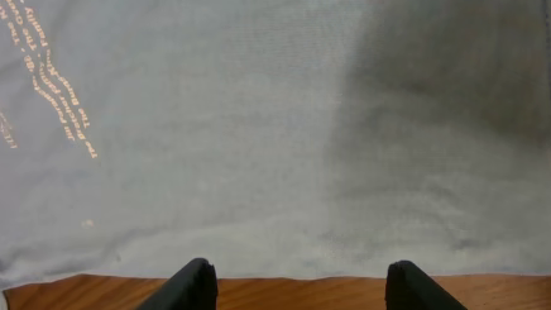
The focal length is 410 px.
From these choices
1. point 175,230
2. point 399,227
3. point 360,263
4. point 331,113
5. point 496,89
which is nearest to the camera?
point 496,89

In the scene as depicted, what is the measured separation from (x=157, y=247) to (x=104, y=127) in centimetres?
9.1

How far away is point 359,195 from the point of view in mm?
211

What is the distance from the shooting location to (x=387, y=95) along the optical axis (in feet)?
0.587

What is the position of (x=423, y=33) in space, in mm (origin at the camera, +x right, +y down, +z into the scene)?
(60, -49, 160)

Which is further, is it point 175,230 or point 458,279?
point 175,230

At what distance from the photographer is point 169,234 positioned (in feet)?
0.899

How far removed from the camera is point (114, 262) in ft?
1.011

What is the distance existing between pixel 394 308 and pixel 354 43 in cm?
11.6

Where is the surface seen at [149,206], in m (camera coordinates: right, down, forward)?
(-0.079, 0.032, 0.266)

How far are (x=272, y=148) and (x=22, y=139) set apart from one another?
17.1cm

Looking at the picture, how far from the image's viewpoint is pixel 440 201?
198 mm

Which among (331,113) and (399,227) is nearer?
(331,113)

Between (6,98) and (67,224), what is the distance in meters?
0.097

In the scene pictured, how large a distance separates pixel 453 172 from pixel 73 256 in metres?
0.277

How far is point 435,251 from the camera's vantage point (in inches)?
8.45

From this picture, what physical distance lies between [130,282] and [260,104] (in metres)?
0.195

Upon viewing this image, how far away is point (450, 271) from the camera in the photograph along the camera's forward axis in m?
0.218

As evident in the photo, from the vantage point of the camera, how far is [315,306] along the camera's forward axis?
0.878ft

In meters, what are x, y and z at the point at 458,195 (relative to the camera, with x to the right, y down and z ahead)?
(0.088, 0.019, 0.193)

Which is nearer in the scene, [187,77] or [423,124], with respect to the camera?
[423,124]

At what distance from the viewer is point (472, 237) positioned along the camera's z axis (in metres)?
0.203

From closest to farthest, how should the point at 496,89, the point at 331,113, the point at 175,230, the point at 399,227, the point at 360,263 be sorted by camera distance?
the point at 496,89, the point at 331,113, the point at 399,227, the point at 360,263, the point at 175,230
